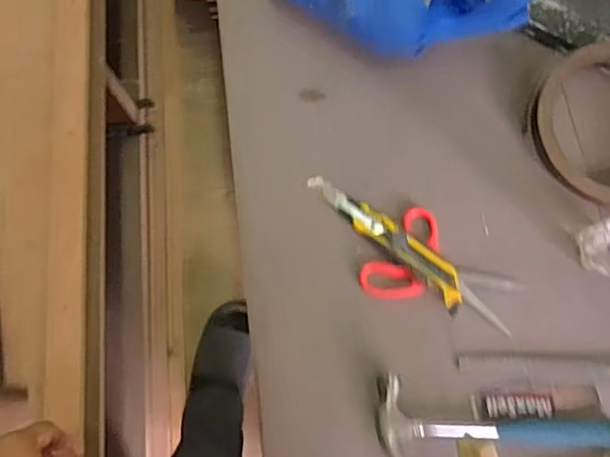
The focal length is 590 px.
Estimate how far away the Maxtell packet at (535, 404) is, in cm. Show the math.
Opposite edges: (470, 406), (601, 402)
True size ≈ 13.9 cm
Size in the image = √((601 - 470)² + (406 - 402)²) = 131 px
Distance = focal length × true size / size in the image = 590 × 13.9 / 131 = 62.6 cm
